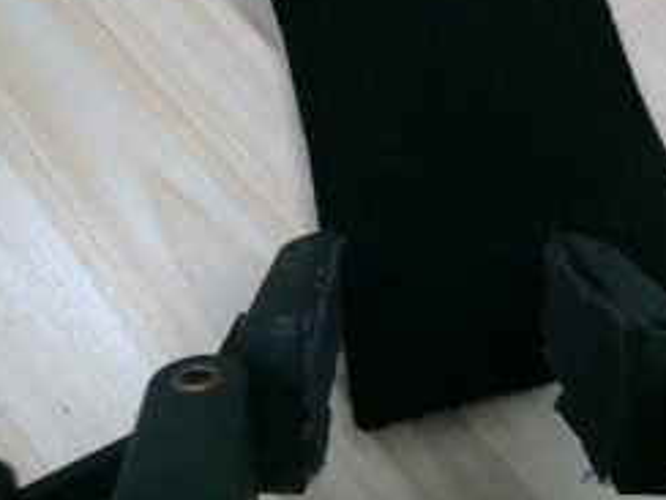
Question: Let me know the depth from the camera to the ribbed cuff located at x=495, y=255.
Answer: Estimated at 4.1 in.

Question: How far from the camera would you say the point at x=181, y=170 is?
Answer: It's about 5.3 in away.

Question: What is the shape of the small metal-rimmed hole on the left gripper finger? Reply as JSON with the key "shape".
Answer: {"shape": "round"}

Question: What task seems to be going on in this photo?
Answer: A gripper seems to be positioned to grasp a piece of dark fabric on a wood-grain surface.

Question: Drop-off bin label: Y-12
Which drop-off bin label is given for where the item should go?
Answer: Bin Y-12

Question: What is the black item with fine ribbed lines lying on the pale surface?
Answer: It is a piece of black ribbed knit fabric, like a cuff or the end of a sock.

